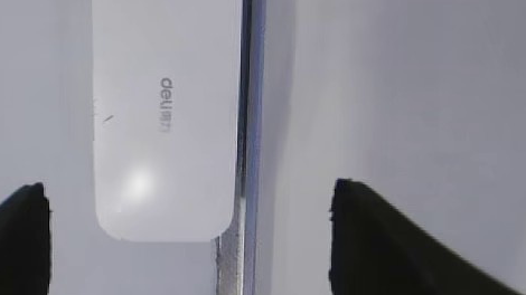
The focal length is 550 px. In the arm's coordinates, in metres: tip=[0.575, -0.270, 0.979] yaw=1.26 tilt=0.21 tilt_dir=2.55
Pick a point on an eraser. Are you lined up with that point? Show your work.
Eraser: at (165, 117)
Where the gripper would land: (168, 98)
Error right in the picture ≈ -0.001 m
Error up in the picture ≈ -0.009 m
Picture right, in the arm's axes = (cos(yaw), sin(yaw)) = (cos(1.26), sin(1.26)) = (0.306, 0.952)
Picture up, in the arm's axes = (-sin(yaw), cos(yaw)) = (-0.952, 0.306)
Move = error right × picture right + error up × picture up = -0.001 × (0.306, 0.952) + (-0.009) × (-0.952, 0.306) = (0.008, -0.004) m
Target = tip + move = (0.575, -0.270) + (0.008, -0.004) = (0.583, -0.274) m
Distance to move = √(0.008² + (-0.004)²) = 0.009 m
Lined up (within 0.02 m)? 0.009 < 0.02, so yes
